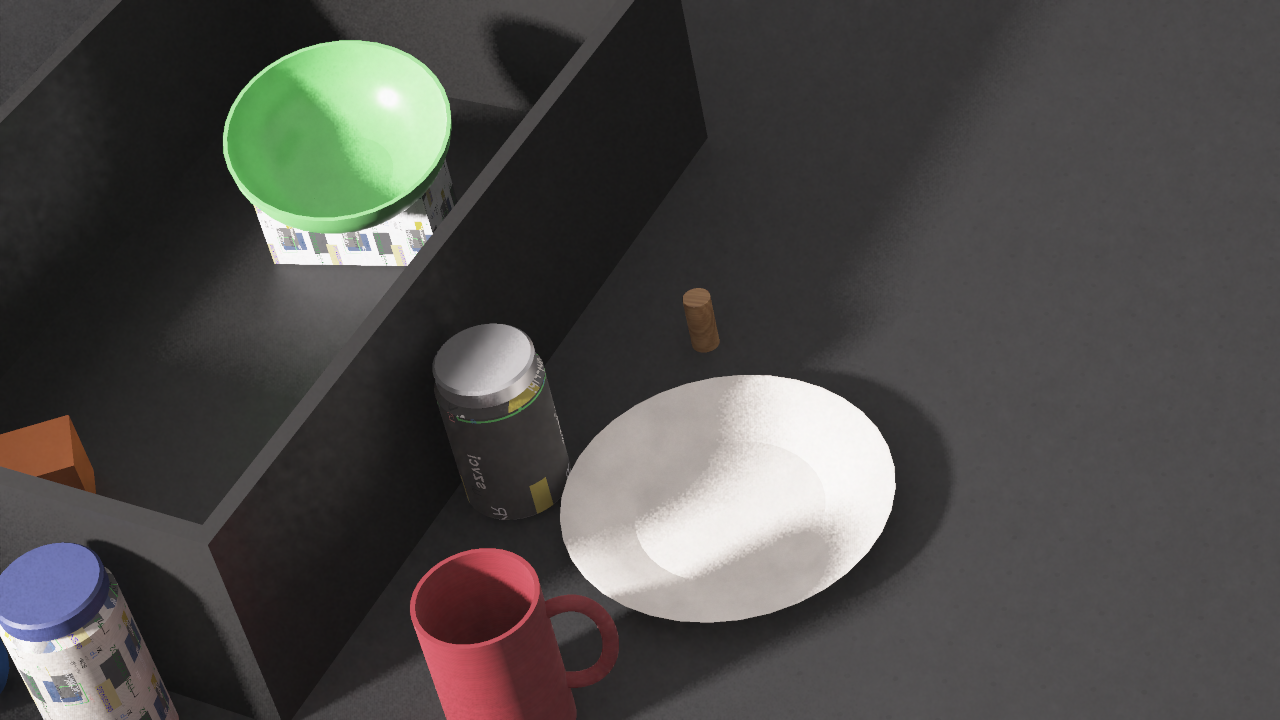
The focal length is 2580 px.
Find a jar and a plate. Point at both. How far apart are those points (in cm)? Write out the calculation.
Jar: pixel (501, 421), depth ≈ 163.0 cm
Plate: pixel (727, 498), depth ≈ 167.3 cm
Gap in the image plane ≈ 15.3 cm
Depth gap = 167.3 - 163.0 = 4.3 cm
Distance = sqrt(gap in the image plane^2 + depth gap^2) = sqrt(15.3^2 + 4.3^2) = 15.9 cm
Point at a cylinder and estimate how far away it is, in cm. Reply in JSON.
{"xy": [701, 320], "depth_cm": 176.3}
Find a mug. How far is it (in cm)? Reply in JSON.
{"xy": [508, 661], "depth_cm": 148.2}
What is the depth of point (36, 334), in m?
1.914
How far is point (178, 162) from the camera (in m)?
2.022
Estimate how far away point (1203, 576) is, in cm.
156.3
